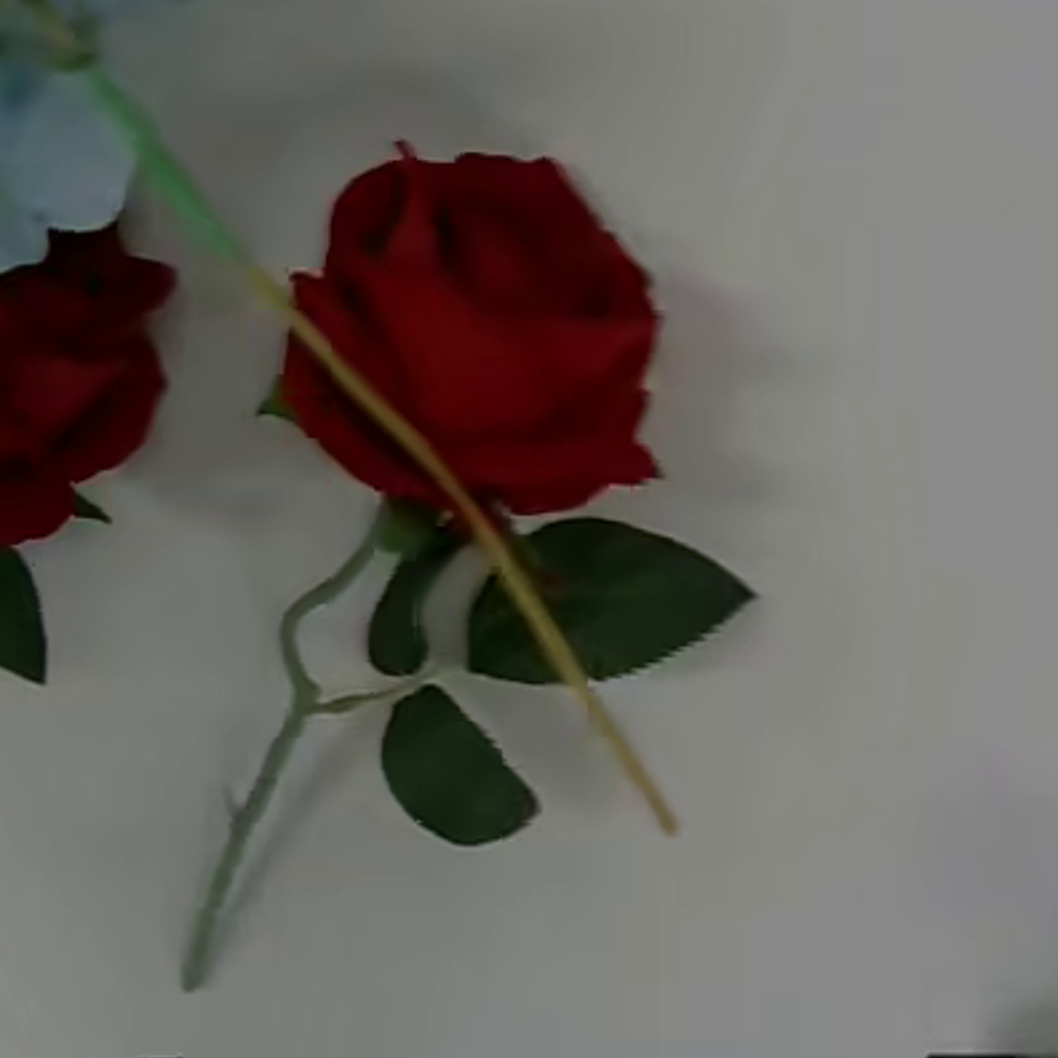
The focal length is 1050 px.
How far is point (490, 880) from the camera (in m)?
0.32
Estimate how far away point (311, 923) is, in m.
0.35
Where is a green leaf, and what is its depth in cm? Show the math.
Pixel: (431, 760)
Opposite edges: (391, 715), (503, 836)
Size in pixels = sqrt((503 - 391)^2 + (836 - 715)^2) = 165 px
Real size: about 4.2 cm
Distance from the camera = focal length * real size / size in pixels = 1050 * 4.2 / 165 = 26.7 cm
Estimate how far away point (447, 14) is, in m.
0.23
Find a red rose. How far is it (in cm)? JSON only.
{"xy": [506, 319], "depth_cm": 18.9}
